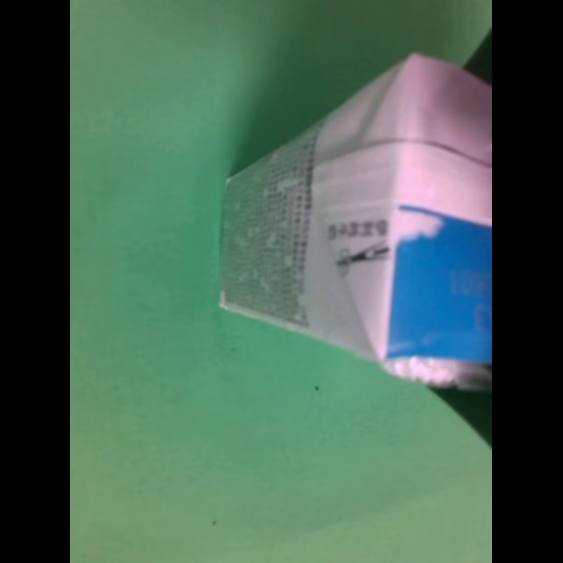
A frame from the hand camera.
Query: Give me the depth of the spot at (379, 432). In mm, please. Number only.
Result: 191
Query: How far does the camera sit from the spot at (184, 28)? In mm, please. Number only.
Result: 176
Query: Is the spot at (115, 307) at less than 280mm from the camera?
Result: yep
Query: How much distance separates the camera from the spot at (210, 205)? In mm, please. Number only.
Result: 177
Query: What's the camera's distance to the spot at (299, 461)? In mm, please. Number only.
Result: 182
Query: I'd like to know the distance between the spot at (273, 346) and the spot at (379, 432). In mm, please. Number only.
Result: 50
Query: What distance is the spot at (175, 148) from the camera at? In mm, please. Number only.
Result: 174
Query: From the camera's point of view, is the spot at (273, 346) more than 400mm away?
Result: nope
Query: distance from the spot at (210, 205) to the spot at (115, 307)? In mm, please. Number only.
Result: 44
